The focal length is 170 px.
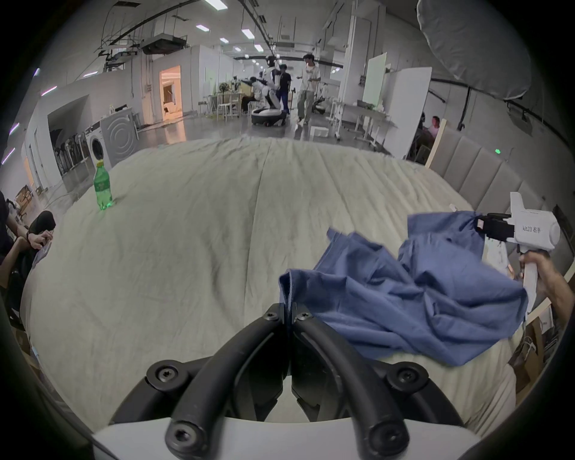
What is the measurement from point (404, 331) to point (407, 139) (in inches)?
119.75

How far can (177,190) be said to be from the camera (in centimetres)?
40.3

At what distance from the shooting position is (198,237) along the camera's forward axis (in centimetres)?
29.3

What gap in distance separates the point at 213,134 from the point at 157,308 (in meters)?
3.688

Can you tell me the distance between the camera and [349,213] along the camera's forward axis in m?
0.388

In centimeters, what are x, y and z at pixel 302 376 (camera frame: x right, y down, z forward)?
(0.8, 8.3, 7.3)

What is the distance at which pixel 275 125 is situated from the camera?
359.0cm

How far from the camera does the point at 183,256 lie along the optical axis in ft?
0.851

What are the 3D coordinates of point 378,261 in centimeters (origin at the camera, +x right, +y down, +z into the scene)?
(15.1, 5.2, 25.5)

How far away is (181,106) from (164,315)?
299.72 inches

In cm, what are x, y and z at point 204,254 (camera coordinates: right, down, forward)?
(-14.3, 4.1, 26.8)

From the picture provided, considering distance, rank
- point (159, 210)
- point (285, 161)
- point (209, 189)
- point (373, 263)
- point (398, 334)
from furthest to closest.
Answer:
point (285, 161) → point (209, 189) → point (159, 210) → point (373, 263) → point (398, 334)

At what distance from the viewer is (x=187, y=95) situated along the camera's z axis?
14.042 ft

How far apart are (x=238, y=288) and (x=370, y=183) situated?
20.32 inches

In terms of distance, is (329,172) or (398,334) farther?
(329,172)

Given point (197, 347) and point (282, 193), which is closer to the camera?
point (197, 347)

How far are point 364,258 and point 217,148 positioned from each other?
723mm

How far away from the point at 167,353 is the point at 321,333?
0.219 m

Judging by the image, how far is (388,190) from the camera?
0.506 meters

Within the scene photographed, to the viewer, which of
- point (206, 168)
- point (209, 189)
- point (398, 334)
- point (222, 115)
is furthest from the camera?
point (222, 115)

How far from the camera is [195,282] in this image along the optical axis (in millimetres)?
229

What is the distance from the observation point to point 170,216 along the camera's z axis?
1.070 feet

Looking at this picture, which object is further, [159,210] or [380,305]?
[159,210]
